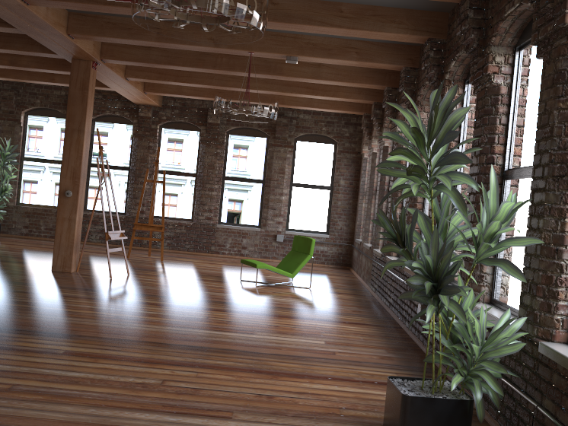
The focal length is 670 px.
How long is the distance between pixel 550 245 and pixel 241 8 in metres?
2.20

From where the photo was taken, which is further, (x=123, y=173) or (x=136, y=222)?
(x=123, y=173)

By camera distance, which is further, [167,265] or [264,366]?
[167,265]

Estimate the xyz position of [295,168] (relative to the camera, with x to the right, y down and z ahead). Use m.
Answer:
(0.26, -0.98, 14.75)

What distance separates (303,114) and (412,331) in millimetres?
8006

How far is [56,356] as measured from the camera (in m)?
5.14

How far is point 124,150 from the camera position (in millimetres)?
14774

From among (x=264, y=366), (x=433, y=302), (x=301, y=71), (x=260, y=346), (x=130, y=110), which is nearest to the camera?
(x=433, y=302)

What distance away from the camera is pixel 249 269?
12.5 metres

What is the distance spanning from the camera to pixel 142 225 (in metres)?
12.6

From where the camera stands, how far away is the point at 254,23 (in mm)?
3819

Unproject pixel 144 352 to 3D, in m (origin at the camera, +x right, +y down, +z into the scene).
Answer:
(-1.13, 1.13, 5.51)

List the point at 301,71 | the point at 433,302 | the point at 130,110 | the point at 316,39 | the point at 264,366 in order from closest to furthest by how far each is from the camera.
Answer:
the point at 433,302, the point at 264,366, the point at 316,39, the point at 301,71, the point at 130,110

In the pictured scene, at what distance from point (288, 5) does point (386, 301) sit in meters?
4.38

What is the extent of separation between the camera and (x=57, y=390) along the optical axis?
431cm

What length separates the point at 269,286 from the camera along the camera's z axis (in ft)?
34.1

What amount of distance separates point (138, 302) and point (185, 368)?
289 centimetres

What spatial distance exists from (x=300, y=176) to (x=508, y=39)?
32.0ft

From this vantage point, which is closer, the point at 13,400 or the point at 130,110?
the point at 13,400

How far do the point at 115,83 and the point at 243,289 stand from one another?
4.50 m

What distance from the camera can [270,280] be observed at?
441 inches

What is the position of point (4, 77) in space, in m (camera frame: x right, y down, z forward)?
(-5.24, -2.55, 12.67)

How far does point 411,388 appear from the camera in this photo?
13.4 ft
